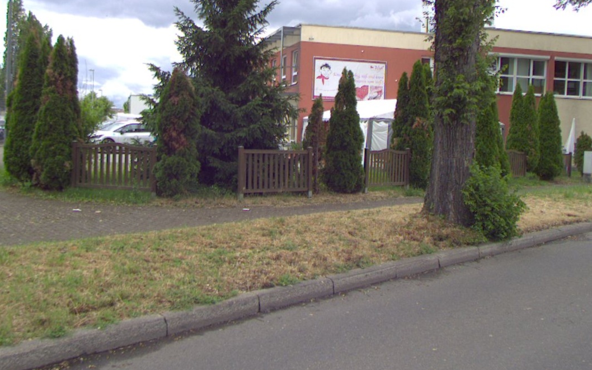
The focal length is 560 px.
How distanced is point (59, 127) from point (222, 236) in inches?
243

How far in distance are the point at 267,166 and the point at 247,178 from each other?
21.6 inches

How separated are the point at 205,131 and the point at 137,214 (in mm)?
3127

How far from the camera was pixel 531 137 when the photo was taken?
21.2 meters

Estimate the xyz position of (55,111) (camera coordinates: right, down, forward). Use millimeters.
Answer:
(-5144, -1512, 11314)

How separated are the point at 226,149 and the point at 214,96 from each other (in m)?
1.19

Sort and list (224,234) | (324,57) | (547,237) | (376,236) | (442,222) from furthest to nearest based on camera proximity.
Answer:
(324,57)
(547,237)
(442,222)
(376,236)
(224,234)

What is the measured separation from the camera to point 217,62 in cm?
1359

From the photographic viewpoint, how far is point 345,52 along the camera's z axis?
1160 inches

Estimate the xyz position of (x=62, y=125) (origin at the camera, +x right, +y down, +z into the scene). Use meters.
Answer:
(-5.02, -1.21, 11.42)

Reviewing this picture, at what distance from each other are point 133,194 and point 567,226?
8079 millimetres

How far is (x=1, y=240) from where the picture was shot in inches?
270

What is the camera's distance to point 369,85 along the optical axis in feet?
98.4

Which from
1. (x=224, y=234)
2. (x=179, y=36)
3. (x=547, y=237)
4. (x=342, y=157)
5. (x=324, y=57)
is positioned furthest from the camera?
(x=324, y=57)

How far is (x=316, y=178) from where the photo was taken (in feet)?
44.8

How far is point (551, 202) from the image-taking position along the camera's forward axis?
43.5 feet

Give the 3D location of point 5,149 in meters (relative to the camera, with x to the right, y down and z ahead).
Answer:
(-6.47, -0.74, 11.74)

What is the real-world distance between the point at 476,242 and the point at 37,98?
9449 millimetres

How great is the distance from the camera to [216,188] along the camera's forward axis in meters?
12.3

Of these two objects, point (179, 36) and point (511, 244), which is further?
point (179, 36)

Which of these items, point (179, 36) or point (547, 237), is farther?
point (179, 36)

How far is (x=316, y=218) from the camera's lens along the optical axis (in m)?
8.77

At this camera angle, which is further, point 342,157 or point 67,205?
point 342,157
